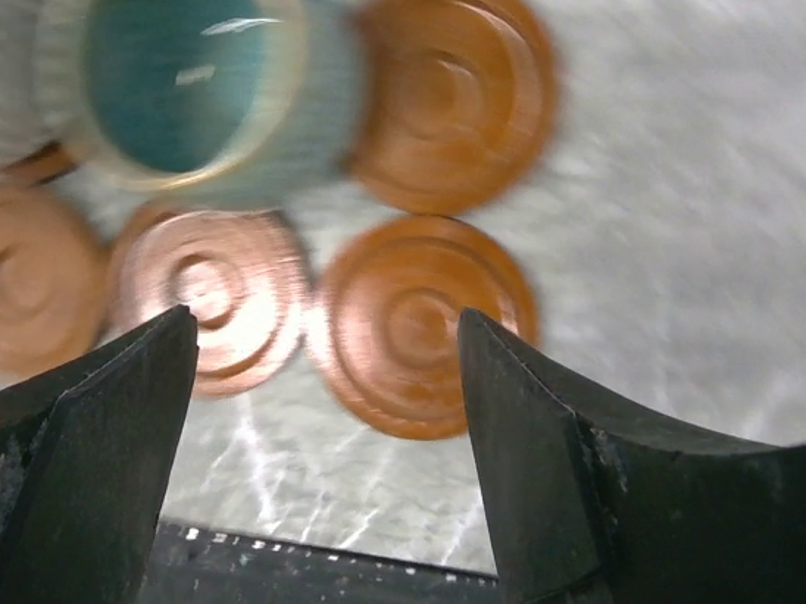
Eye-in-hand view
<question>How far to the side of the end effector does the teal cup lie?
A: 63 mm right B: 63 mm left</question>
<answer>B</answer>
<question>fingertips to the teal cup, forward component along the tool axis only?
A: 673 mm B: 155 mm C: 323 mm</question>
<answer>B</answer>
